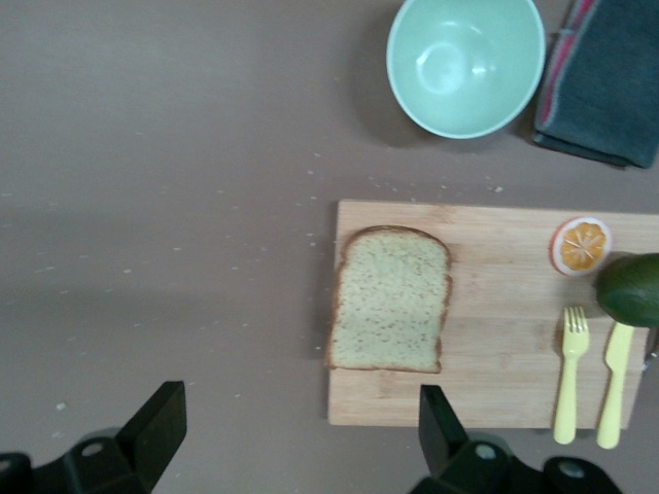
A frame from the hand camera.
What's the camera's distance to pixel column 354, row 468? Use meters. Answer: about 0.450 m
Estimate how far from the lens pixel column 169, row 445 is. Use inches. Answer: about 5.3 in
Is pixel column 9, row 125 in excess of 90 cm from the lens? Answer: no
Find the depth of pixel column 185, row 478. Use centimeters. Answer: about 44.7 cm
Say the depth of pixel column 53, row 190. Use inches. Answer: about 14.4 in
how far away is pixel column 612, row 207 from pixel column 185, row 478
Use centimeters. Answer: about 53.5 cm
